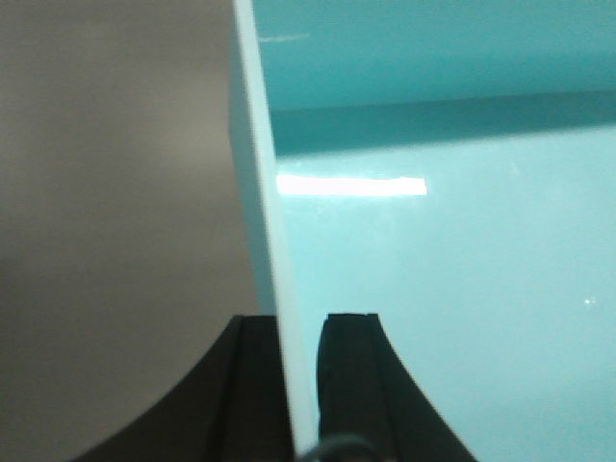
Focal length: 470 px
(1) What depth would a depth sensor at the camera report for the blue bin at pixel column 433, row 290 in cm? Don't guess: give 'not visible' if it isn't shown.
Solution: About 20.4 cm
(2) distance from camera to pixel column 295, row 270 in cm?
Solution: About 20.7 cm
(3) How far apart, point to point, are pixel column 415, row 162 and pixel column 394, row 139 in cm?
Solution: About 1.5 cm
